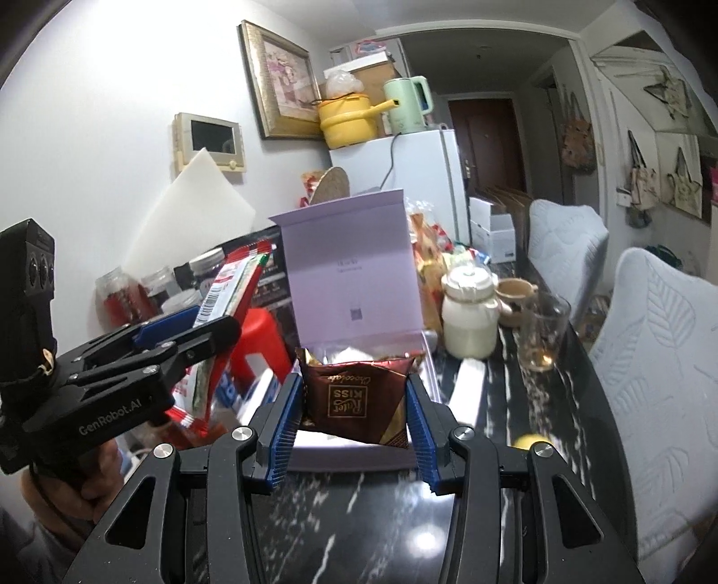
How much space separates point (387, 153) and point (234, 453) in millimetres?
1093

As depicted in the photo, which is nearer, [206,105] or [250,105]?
[206,105]

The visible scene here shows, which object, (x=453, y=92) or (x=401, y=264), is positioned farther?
(x=453, y=92)

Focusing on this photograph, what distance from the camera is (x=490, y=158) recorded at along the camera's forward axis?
3044 mm

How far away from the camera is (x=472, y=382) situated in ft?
1.233

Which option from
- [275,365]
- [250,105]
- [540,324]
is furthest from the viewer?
[250,105]

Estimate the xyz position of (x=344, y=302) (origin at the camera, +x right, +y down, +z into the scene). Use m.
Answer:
(-0.015, -0.007, 0.475)

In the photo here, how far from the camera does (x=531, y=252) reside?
77.3 cm

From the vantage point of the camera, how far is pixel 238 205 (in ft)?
2.073

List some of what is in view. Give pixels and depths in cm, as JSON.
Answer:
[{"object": "cream jar", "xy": [469, 310], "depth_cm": 39.5}, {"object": "dark marble table", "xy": [359, 517], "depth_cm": 25.0}, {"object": "lilac box", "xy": [350, 279], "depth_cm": 46.9}, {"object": "brown chocolate packet", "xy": [357, 395], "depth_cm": 11.5}]

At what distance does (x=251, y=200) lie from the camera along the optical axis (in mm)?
719

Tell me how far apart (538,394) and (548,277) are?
455 mm

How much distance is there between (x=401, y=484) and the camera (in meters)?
0.280

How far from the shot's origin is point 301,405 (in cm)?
11.3

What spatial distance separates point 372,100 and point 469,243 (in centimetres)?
74.9

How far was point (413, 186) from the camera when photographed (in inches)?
38.64

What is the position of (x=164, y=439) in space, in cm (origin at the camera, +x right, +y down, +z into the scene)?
(-28.9, 20.2, 31.3)

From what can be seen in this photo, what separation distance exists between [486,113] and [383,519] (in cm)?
414.7
